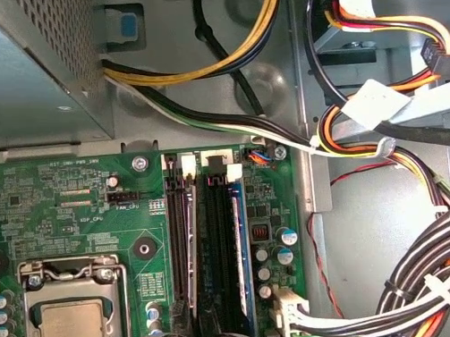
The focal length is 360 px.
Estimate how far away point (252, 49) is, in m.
0.14
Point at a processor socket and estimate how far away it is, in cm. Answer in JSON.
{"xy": [72, 296], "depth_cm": 17.4}
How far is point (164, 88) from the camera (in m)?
0.19
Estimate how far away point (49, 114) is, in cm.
12.2
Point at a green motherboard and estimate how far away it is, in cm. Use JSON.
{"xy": [26, 263], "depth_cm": 17.7}
